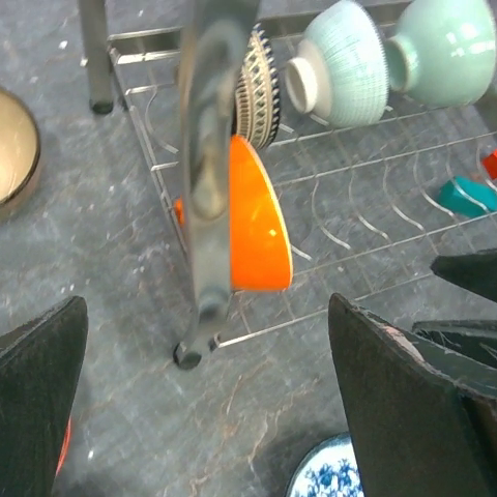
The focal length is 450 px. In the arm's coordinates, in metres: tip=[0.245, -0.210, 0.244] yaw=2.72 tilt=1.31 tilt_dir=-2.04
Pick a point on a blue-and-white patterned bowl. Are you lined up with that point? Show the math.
Blue-and-white patterned bowl: pixel (325, 476)
Going straight down, the gripper lands at: (163, 391)
Offset right in the image ≈ 0.126 m
Offset up in the image ≈ -0.064 m
Image right, in the arm's axes = (cos(yaw), sin(yaw)) = (cos(2.72), sin(2.72)) = (-0.912, 0.409)
Image up, in the arm's axes = (-sin(yaw), cos(yaw)) = (-0.409, -0.912)
Move = offset right × image right + offset up × image up = 0.126 × (-0.912, 0.409) + (-0.064) × (-0.409, -0.912) = (-0.089, 0.110) m
Target = tip + move = (0.245, -0.210) + (-0.089, 0.110) = (0.156, -0.100) m
Length of the move = √((-0.089)² + 0.110²) = 0.141 m
Lined up (within 0.02 m)? 0.141 ≥ 0.02, so no
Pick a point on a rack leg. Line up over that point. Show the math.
Rack leg: pixel (93, 31)
Going straight down, the gripper lands at: (163, 391)
Offset right in the image ≈ -0.073 m
Offset up in the image ≈ 0.265 m
Image right, in the arm's axes = (cos(yaw), sin(yaw)) = (cos(2.72), sin(2.72)) = (-0.912, 0.409)
Image up, in the arm's axes = (-sin(yaw), cos(yaw)) = (-0.409, -0.912)
Move = offset right × image right + offset up × image up = -0.073 × (-0.912, 0.409) + 0.265 × (-0.409, -0.912) = (-0.042, -0.272) m
Target = tip + move = (0.245, -0.210) + (-0.042, -0.272) = (0.203, -0.482) m
Length of the move = √((-0.042)² + (-0.272)²) = 0.275 m
Already lined up (within 0.02 m)? 0.275 ≥ 0.02, so no
